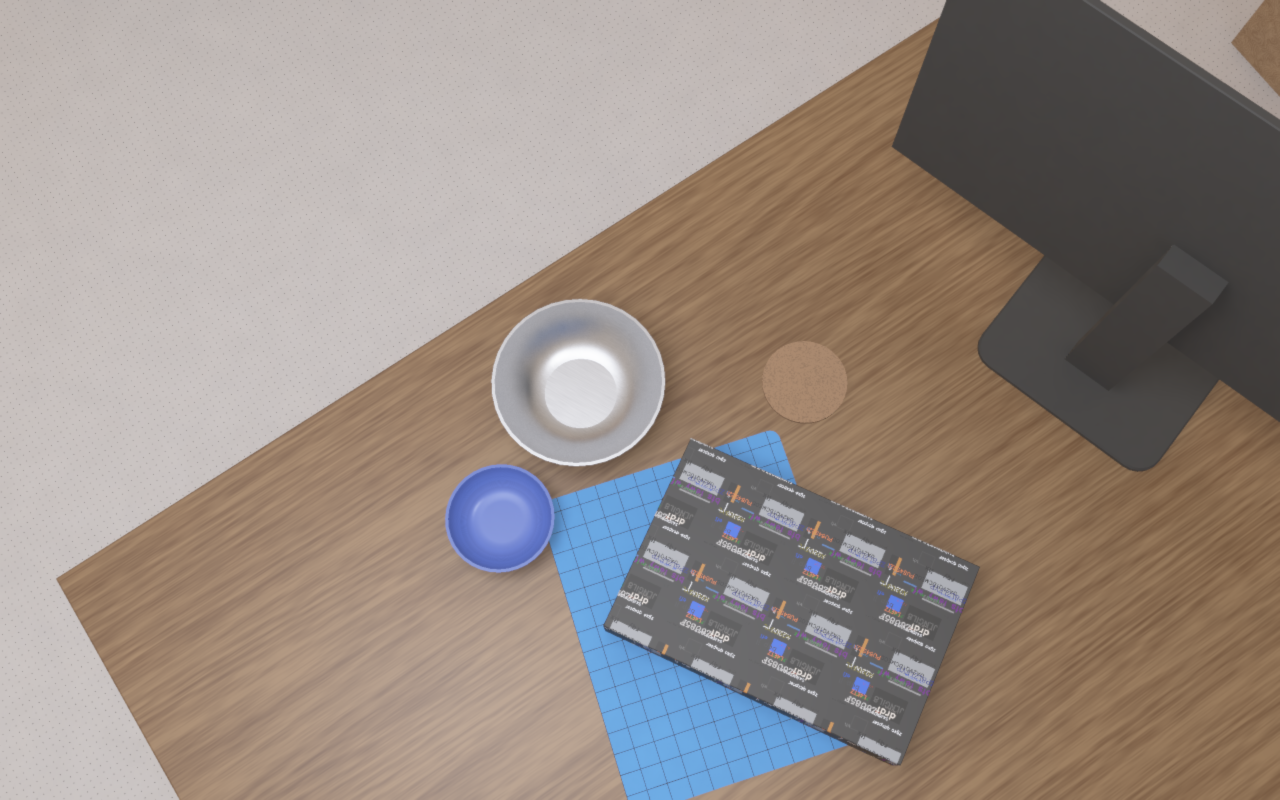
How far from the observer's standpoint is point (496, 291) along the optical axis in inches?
92.85

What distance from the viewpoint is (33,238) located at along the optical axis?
239.9 centimetres

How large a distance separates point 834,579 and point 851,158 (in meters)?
0.48

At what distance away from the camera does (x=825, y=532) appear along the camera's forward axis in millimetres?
1300

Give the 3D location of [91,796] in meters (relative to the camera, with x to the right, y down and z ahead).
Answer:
(-0.883, 0.638, 2.141)

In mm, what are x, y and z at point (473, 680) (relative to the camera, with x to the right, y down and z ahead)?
(-165, 279, 1322)

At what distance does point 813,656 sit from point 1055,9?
61.9 centimetres

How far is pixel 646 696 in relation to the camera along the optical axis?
51.69 inches

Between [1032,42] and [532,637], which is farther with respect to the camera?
[532,637]

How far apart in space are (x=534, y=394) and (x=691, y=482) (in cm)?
19.9

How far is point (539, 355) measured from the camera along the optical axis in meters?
1.40

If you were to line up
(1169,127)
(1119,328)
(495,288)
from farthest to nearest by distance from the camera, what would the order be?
1. (495,288)
2. (1119,328)
3. (1169,127)

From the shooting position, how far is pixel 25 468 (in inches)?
90.01

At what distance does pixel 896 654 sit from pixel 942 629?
0.167ft

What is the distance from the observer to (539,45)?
248.6cm

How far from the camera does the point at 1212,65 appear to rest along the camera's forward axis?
2.45 m

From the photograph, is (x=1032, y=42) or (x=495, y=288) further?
(x=495, y=288)
